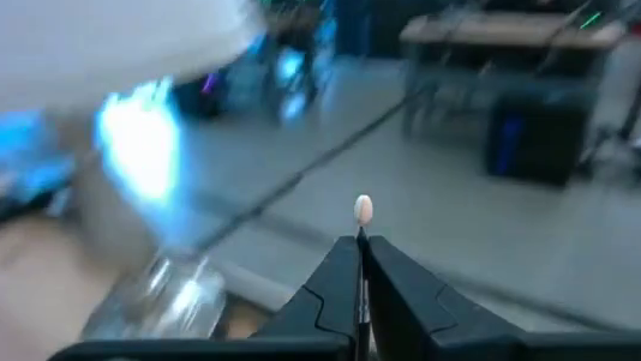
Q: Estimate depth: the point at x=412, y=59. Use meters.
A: Somewhere near 2.72 m.
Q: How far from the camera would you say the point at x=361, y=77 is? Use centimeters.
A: Maybe 460 cm.
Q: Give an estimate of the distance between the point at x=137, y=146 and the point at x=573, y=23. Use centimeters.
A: Roughly 308 cm in a straight line.
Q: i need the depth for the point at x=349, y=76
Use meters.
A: About 4.67 m.
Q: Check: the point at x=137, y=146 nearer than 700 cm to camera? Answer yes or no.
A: Yes.
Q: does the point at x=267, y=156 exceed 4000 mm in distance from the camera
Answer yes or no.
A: No.
